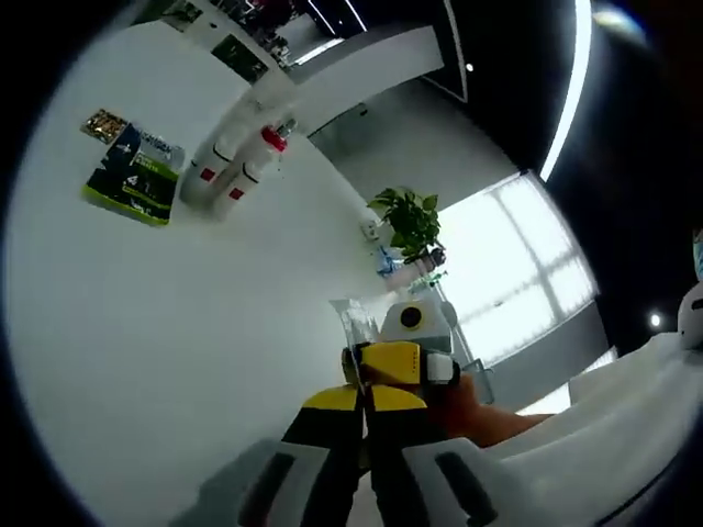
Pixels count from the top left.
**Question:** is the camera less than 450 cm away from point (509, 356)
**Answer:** Yep

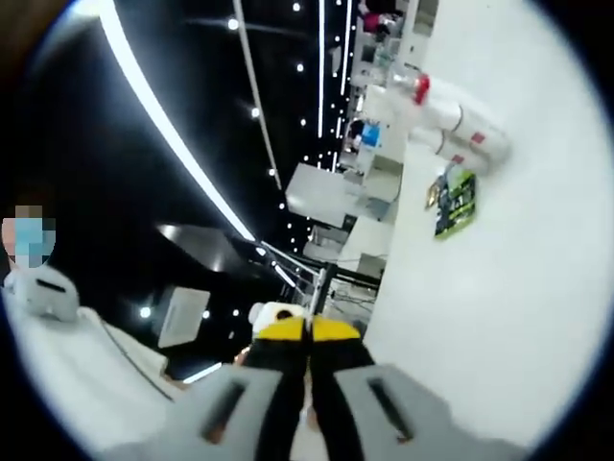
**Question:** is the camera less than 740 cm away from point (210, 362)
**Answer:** Yep

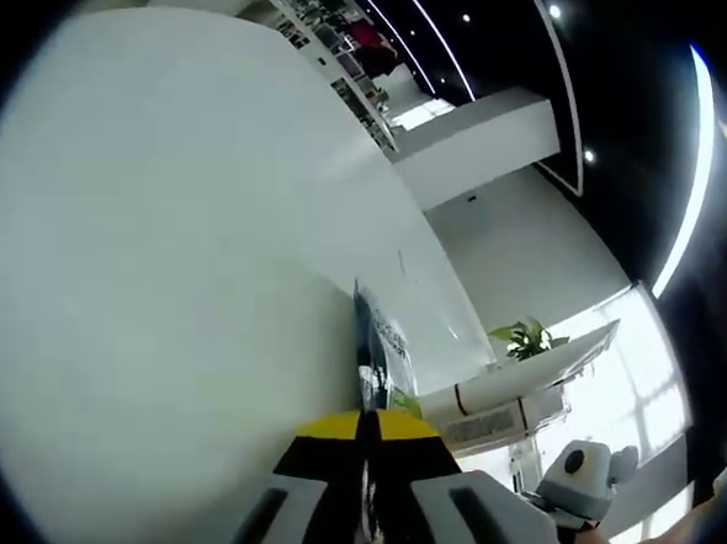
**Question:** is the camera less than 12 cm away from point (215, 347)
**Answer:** Yep

